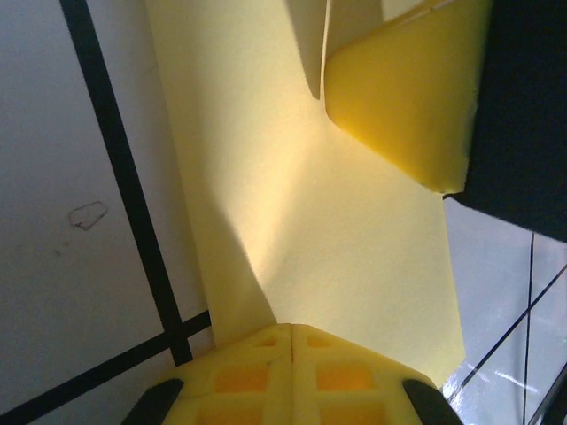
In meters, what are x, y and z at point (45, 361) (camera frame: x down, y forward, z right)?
(0.026, 0.061, -0.042)

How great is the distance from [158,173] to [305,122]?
0.127ft

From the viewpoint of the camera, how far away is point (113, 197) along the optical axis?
64 millimetres

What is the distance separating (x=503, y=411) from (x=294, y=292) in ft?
0.671

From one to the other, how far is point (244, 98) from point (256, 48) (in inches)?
0.45

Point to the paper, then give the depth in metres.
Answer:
[310, 222], 0.093 metres

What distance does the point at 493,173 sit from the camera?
6.0 centimetres

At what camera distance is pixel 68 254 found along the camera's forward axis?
61 mm

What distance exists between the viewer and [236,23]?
0.240 ft

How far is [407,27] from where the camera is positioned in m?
0.061

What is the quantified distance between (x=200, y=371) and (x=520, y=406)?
0.259 metres

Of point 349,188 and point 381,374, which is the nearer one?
point 381,374

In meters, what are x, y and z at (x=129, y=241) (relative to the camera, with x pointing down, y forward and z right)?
(0.005, 0.067, -0.029)

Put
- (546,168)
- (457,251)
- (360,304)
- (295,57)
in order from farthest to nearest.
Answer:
(457,251) > (360,304) > (295,57) > (546,168)

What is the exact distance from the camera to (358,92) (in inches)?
2.98

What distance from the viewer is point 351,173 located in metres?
0.100

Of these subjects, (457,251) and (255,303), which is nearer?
(255,303)

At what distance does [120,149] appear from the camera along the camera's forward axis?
0.063 m
